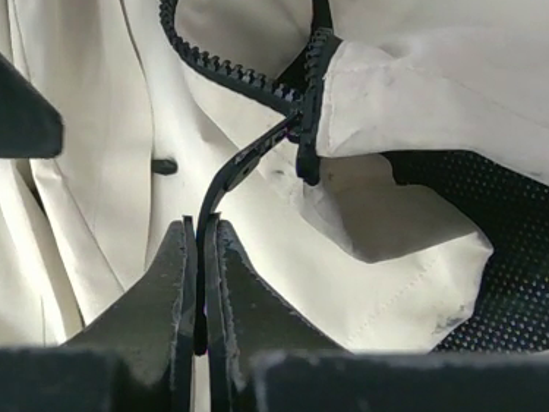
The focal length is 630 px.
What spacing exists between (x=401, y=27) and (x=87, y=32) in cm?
16.0

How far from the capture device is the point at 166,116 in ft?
0.963

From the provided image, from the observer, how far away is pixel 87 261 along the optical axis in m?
0.290

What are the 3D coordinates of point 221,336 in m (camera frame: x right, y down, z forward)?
(-0.007, 0.017, 0.083)

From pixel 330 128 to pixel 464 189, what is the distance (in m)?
0.100

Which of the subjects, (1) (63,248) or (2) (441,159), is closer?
(2) (441,159)

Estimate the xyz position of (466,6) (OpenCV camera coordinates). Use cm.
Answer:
(6.6, -6.9, 22.3)

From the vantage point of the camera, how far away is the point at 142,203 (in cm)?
29.3

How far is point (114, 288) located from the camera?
0.956ft

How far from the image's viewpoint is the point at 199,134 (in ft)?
0.919

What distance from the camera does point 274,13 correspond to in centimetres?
22.2

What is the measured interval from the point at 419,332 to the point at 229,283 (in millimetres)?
150

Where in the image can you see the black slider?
(311, 96)

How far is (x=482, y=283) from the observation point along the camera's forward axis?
0.228m

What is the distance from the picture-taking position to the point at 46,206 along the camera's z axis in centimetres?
29.6

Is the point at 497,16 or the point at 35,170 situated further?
the point at 35,170

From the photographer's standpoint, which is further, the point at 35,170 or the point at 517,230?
the point at 35,170

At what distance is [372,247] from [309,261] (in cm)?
5.2
